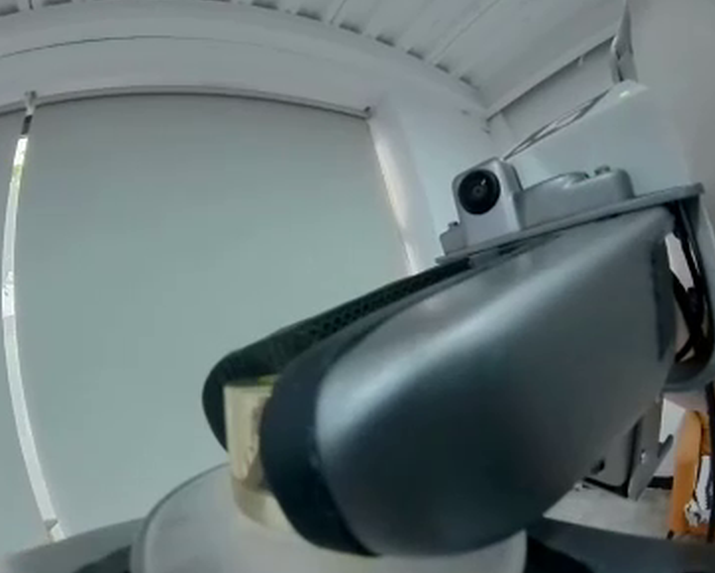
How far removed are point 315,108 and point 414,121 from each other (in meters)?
0.597

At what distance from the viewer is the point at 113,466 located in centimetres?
69.8

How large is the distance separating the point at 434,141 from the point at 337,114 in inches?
24.16

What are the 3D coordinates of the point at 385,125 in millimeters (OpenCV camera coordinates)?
(180, -996, 1837)

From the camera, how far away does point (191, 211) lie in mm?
1156

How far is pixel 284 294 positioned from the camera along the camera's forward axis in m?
1.261

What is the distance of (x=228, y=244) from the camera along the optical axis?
47.17 inches

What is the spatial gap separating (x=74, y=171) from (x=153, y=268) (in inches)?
22.90

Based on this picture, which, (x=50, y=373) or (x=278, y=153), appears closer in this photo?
(x=50, y=373)

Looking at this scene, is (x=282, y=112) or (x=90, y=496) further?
(x=282, y=112)

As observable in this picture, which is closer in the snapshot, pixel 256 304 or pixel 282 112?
pixel 256 304

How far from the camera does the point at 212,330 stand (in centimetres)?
105.4

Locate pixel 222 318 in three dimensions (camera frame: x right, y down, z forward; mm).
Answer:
(-521, 109, 1089)

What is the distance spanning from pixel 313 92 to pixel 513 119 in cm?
164.3

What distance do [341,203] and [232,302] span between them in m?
0.786

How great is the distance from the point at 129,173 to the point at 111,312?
605 mm

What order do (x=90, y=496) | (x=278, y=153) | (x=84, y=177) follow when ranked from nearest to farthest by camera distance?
(x=90, y=496) → (x=84, y=177) → (x=278, y=153)

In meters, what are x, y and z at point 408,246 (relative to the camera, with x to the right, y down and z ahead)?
(0.291, -0.228, 1.736)

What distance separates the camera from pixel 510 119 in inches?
91.22

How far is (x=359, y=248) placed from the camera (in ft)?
5.118

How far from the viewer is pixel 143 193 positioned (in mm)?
1070

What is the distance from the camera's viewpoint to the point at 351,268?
1494 mm

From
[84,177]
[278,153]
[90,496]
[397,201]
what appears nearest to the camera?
[90,496]
